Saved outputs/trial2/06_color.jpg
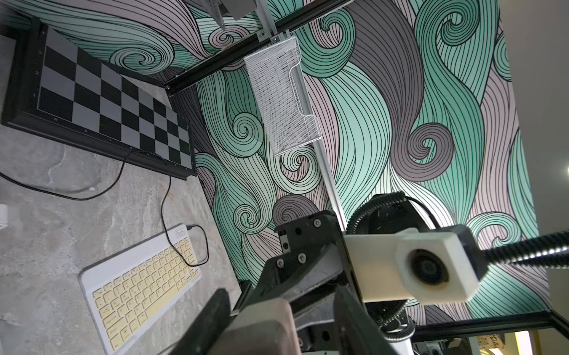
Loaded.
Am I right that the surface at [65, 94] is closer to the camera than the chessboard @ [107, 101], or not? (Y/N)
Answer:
Y
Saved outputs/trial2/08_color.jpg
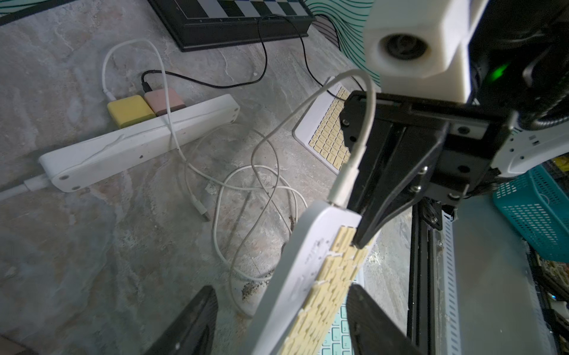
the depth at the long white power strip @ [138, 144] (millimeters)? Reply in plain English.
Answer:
Close to 224 mm.
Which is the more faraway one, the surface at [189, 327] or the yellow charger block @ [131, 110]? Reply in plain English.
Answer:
The yellow charger block @ [131, 110], by depth.
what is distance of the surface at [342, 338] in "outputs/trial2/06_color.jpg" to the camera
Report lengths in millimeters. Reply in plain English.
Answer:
Looks like 84 mm.
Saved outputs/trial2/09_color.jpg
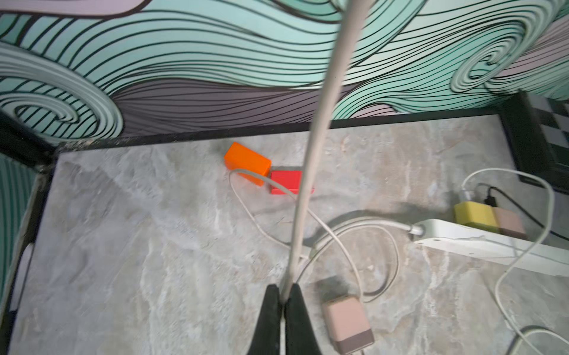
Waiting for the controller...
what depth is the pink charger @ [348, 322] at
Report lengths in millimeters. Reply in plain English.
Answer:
Its depth is about 215 mm.
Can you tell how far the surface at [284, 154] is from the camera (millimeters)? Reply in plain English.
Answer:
It's about 319 mm away.
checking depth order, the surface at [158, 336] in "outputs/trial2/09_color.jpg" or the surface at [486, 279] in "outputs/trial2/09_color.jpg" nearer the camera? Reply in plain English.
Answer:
The surface at [158, 336] in "outputs/trial2/09_color.jpg", it seems.
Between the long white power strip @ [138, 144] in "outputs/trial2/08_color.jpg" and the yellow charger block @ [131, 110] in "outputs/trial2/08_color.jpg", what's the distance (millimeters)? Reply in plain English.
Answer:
Around 55 mm, point to point.
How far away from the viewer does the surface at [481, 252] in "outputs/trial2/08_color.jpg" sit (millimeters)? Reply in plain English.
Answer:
Its depth is about 530 mm.
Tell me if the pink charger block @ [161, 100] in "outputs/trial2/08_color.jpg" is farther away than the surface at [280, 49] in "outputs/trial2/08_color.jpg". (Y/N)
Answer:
N
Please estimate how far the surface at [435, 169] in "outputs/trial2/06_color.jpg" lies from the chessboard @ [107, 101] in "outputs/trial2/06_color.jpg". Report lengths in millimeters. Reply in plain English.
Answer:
My estimate is 856 mm.
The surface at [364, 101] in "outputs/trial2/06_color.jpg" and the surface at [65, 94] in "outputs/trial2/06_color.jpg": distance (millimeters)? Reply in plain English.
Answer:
Best guess: 681 mm.
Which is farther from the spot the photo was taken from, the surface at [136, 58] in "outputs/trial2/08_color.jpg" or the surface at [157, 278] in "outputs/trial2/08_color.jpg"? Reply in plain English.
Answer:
The surface at [136, 58] in "outputs/trial2/08_color.jpg" is further away.
